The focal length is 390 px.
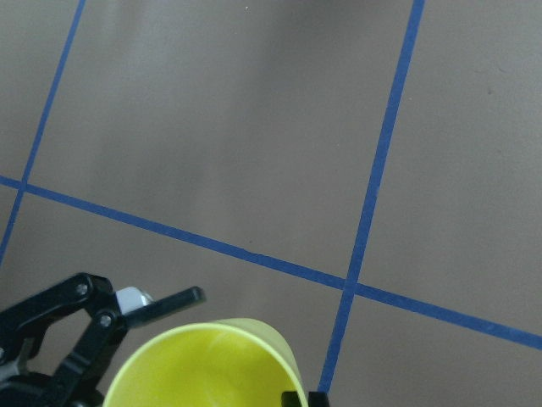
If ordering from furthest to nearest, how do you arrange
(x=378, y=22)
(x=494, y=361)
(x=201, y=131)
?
(x=201, y=131) → (x=378, y=22) → (x=494, y=361)

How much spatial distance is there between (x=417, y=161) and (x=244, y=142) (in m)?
0.16

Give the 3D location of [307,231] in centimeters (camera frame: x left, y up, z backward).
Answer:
(-3.3, -2.7, -35.5)

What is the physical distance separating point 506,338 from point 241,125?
0.956 feet

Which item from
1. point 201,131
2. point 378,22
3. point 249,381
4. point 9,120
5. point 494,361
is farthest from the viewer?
point 9,120

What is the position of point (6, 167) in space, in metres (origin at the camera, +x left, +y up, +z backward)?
(0.324, 0.042, -0.477)

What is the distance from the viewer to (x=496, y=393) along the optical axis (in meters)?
0.29

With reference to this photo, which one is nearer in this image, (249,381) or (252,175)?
(249,381)

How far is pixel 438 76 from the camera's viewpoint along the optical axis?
1.118 ft

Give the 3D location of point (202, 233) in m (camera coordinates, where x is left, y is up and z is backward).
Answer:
(0.068, -0.031, -0.386)

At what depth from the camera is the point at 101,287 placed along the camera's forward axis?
0.664 ft

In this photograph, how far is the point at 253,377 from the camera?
0.709 feet

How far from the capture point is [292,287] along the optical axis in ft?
1.15

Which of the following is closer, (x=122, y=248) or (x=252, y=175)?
(x=252, y=175)

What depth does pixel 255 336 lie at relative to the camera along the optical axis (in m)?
0.17

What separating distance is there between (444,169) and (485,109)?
60mm

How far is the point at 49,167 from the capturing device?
0.46 m

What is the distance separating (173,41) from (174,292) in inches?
10.61

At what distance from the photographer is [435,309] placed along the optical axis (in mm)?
314

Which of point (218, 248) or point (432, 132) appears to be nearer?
point (432, 132)

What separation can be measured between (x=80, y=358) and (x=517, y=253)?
0.31 m

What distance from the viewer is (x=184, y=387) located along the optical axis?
20.2cm

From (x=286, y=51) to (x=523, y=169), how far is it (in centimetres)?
23.6
